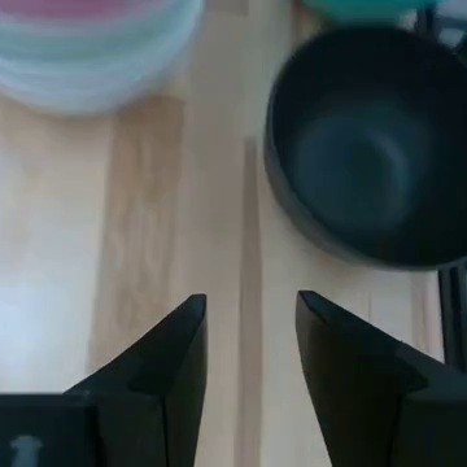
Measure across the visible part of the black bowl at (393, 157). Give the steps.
Physical size ≈ 14.0 cm
Edge pixels: (378, 263), (407, 33)
Apparent size = √((407 - 378)² + (263 - 33)²) = 232 px
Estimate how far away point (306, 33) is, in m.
0.324
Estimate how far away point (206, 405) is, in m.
0.251
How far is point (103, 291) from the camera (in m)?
0.257
